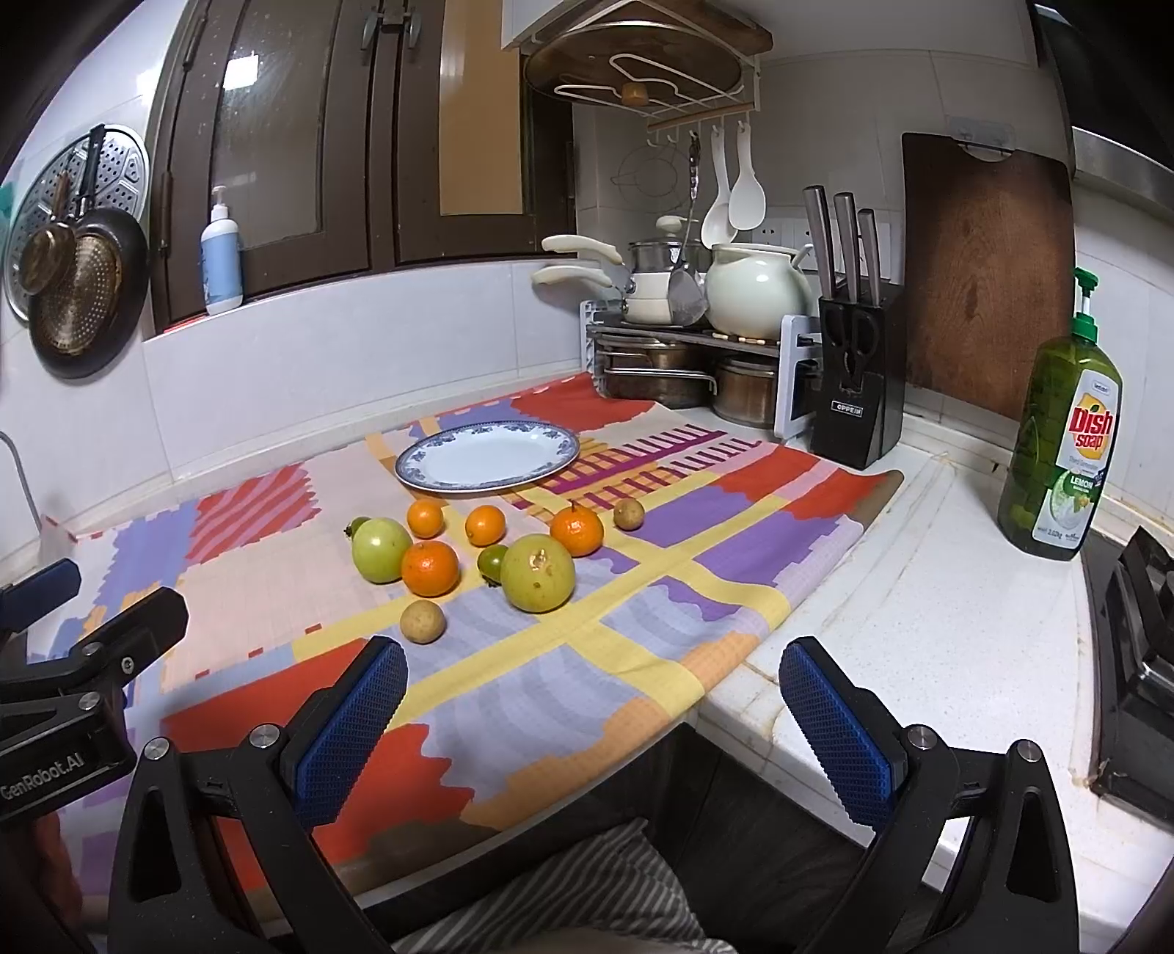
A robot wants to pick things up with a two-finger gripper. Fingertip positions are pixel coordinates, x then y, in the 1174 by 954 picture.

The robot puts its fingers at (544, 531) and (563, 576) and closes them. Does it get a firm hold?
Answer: No

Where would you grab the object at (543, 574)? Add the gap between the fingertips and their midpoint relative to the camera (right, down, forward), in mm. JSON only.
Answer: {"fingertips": [[486, 592], [591, 580]], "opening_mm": 70, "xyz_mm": [-35, 53, 288]}

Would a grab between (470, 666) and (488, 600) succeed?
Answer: No

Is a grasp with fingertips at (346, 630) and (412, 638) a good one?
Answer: No

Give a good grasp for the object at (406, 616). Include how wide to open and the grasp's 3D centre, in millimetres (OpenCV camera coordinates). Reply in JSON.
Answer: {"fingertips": [[390, 626], [463, 631]], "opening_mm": 52, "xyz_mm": [-107, 79, 266]}

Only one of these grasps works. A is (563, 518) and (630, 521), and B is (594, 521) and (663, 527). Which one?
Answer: B

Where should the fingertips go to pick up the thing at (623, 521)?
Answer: [[605, 520], [652, 527]]

